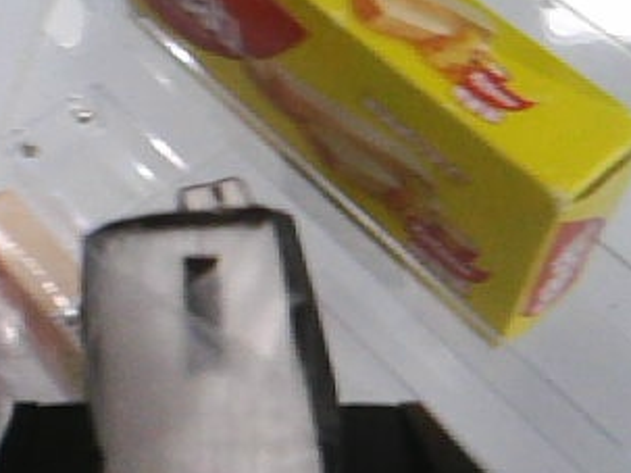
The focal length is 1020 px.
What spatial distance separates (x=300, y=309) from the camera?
4.24 inches

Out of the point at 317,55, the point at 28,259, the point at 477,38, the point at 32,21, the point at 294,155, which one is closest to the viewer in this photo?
the point at 477,38

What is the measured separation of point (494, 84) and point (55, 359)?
9.59 inches

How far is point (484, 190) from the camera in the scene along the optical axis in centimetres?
28.9

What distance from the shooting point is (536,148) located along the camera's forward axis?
27.3 centimetres

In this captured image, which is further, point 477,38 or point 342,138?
point 342,138

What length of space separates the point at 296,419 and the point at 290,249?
19mm

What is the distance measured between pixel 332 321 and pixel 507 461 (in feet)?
0.33

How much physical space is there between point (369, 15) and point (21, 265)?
0.19 metres

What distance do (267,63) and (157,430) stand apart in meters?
0.25

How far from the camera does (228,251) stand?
0.11 m

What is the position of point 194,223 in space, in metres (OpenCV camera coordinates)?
(-0.013, -0.001, 0.111)

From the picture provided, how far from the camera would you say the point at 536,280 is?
0.30 metres

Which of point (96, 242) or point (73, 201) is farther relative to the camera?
point (73, 201)

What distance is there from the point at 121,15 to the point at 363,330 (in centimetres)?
19.7

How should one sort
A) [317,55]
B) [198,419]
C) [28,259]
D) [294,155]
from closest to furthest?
[198,419], [317,55], [294,155], [28,259]

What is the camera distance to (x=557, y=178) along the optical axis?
269 millimetres

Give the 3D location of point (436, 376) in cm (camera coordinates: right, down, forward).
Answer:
(5.6, 6.6, 49.8)

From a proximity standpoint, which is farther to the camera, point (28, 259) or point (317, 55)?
point (28, 259)

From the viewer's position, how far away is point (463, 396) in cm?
49.4

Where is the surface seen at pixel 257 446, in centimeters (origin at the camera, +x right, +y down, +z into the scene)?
(-0.6, 2.0, 10.0)

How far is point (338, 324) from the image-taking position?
0.51 m

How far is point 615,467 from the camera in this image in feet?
1.58
